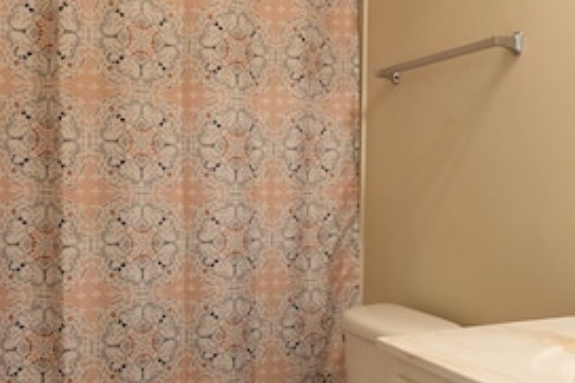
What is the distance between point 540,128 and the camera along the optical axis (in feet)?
4.53

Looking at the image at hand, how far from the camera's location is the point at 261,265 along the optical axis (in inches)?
79.4

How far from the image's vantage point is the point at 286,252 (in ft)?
6.72

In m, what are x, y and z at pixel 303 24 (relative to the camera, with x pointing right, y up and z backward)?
(0.06, 0.51, -2.07)

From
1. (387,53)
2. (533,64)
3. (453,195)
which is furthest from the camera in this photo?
(387,53)

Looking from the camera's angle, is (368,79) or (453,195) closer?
(453,195)

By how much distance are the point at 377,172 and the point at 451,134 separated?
41cm

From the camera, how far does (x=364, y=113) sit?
2.13 meters

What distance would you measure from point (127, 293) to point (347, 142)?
81cm

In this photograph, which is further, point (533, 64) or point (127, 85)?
point (127, 85)

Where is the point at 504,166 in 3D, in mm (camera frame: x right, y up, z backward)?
(510, 59, -1487)

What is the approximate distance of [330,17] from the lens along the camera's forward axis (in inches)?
82.8

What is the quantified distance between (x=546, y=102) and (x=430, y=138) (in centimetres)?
45

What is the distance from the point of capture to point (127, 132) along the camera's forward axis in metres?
1.88

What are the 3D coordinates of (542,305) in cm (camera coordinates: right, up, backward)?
(56, -25, -137)

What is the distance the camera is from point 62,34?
1815 millimetres

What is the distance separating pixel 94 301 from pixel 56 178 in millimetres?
342

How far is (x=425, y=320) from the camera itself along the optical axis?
1632 mm

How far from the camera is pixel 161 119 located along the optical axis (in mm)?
1907

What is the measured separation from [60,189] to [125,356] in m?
0.49

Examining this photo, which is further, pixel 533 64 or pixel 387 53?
pixel 387 53

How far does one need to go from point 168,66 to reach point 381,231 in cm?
79

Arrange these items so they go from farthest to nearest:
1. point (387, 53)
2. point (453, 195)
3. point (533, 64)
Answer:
point (387, 53) → point (453, 195) → point (533, 64)
